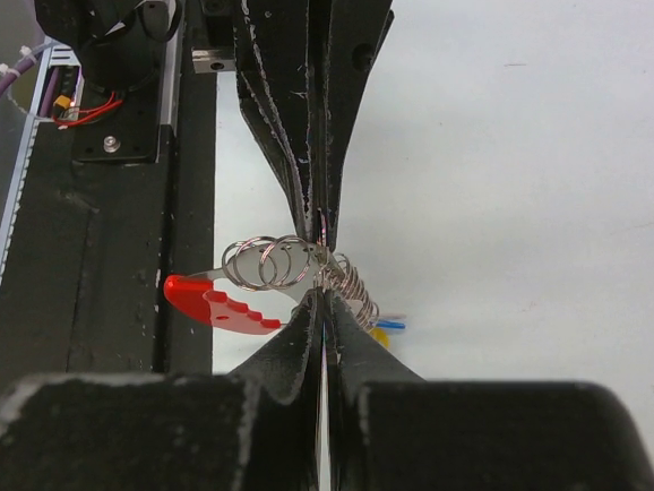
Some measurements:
For this image, is the camera closer to the surface at (54, 298) or not, when compared with the surface at (267, 281)?
No.
For the surface at (414, 480) and the surface at (156, 337), whose distance to the camera is larger?
It's the surface at (156, 337).
Where along the depth axis is the surface at (304, 237), counting from the camera?
I'd estimate 17.9cm.
Give me the range from the camera to the surface at (519, 247).
Maybe 38.1cm.
What's the camera depth reading for the surface at (409, 306)?
The depth is 35.3cm.
